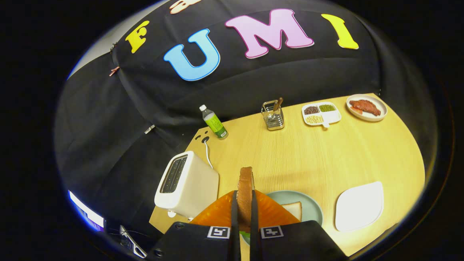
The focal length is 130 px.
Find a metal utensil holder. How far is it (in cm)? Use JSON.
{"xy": [272, 115], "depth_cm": 50.1}
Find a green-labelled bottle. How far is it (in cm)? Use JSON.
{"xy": [214, 122], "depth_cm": 59.9}
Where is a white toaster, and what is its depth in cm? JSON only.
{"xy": [185, 184], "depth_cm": 27.5}
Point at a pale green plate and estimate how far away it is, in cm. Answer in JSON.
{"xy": [313, 205], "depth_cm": 24.4}
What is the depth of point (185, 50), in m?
0.482
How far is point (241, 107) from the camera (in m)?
0.741
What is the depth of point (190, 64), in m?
0.552
